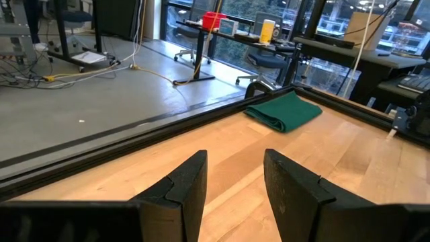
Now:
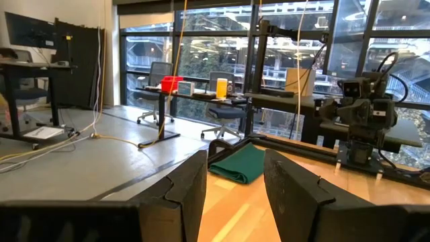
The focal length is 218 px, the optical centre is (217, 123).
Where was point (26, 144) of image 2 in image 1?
[74, 66]
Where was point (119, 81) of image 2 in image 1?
[159, 13]
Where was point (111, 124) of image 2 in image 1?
[149, 58]
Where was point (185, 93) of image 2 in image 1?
[227, 32]
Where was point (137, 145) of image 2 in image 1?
[172, 82]
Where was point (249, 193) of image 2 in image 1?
[285, 142]
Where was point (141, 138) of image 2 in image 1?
[176, 75]
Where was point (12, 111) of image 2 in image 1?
[61, 33]
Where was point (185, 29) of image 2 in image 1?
out of view
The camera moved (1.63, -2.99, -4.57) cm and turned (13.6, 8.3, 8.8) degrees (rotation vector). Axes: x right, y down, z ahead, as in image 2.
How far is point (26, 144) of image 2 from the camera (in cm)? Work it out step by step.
Same point in image 1: (74, 66)
Lens distortion: small
With the camera's turn undone = (74, 66) rotated by (-13.6, -8.3, -8.8) degrees = (24, 142)
Disparity in x = 24 - 26 = -2 px, too small to triangulate
Depth ≈ 262.7 cm
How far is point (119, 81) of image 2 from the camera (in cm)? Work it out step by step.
Same point in image 1: (159, 13)
Lens distortion: small
With the camera's turn undone = (159, 13) rotated by (-13.6, -8.3, -8.8) degrees = (118, 80)
Disparity in x = 118 - 119 = -1 px, too small to triangulate
Depth ≈ 460.6 cm
